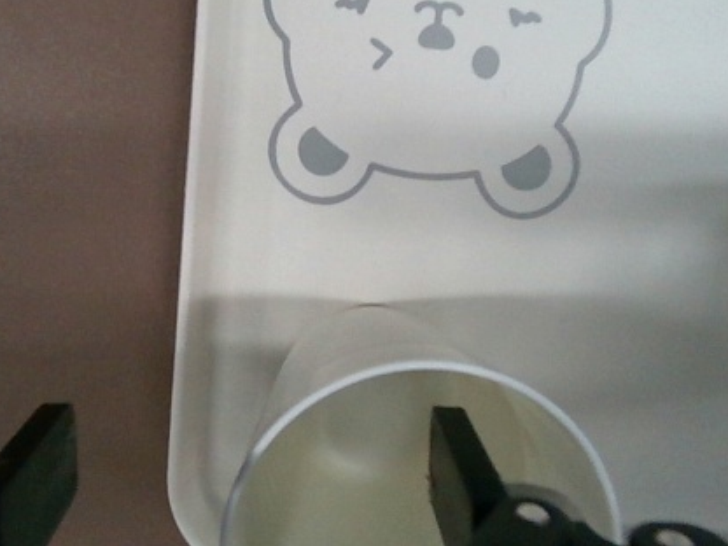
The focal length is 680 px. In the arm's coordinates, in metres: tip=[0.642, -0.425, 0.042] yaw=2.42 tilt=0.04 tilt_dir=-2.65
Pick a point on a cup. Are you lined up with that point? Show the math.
Cup: pixel (329, 522)
Going straight down, the gripper lands at: (251, 449)
Gap right in the image ≈ 0.020 m
Gap up in the image ≈ -0.030 m
Image right, in the arm's axes = (cos(yaw), sin(yaw)) = (cos(2.42), sin(2.42)) = (-0.751, 0.661)
Image up, in the arm's axes = (-sin(yaw), cos(yaw)) = (-0.661, -0.751)
Move = gap right × image right + gap up × image up = 0.020 × (-0.751, 0.661) + (-0.030) × (-0.661, -0.751) = (0.005, 0.036) m
New position = tip + move = (0.642, -0.425) + (0.005, 0.036) = (0.647, -0.389) m
Distance to move = √(0.005² + 0.036²) = 0.036 m
Lined up (within 0.02 m)? 0.036 ≥ 0.02, so no
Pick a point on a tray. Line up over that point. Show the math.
Tray: pixel (520, 97)
Going straight down, the gripper lands at: (251, 449)
Gap right in the image ≈ 0.081 m
Gap up in the image ≈ 0.087 m
Image right, in the arm's axes = (cos(yaw), sin(yaw)) = (cos(2.42), sin(2.42)) = (-0.751, 0.661)
Image up, in the arm's axes = (-sin(yaw), cos(yaw)) = (-0.661, -0.751)
Move = gap right × image right + gap up × image up = 0.081 × (-0.751, 0.661) + 0.087 × (-0.661, -0.751) = (-0.118, -0.012) m
New position = tip + move = (0.642, -0.425) + (-0.118, -0.012) = (0.524, -0.437) m
Distance to move = √((-0.118)² + (-0.012)²) = 0.119 m
Lined up before the move (within 0.02 m)? 0.119 ≥ 0.02, so no
